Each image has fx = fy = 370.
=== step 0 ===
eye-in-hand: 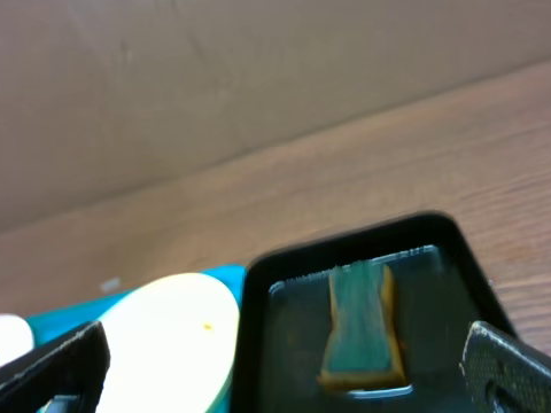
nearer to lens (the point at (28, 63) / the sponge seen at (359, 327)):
The sponge seen at (359, 327)
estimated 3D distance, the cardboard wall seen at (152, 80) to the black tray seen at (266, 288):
40.8 cm
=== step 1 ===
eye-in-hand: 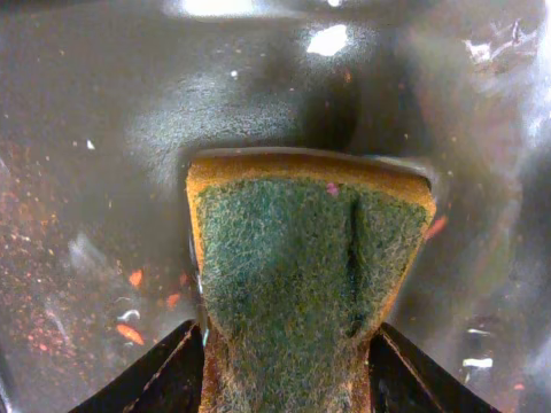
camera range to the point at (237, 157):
8.7 cm
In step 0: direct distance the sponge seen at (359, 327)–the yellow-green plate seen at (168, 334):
20.3 cm
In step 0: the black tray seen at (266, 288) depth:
35.4 cm
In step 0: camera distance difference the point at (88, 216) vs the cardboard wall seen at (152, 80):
12.1 cm
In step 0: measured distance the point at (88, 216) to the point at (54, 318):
28.1 cm
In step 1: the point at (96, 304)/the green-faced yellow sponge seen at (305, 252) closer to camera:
The green-faced yellow sponge seen at (305, 252)
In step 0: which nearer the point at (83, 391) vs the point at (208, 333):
The point at (83, 391)
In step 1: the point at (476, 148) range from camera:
9.1 cm
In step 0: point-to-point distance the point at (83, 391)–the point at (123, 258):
48.0 cm
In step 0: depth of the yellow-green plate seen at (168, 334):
37.1 cm
